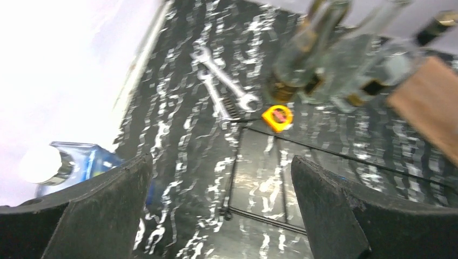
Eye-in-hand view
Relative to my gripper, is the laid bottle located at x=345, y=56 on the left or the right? right
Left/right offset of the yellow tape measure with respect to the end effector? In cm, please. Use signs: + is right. +12.6
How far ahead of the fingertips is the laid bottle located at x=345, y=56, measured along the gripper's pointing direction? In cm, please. 31.2
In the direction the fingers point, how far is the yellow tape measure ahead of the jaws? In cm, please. 29.8
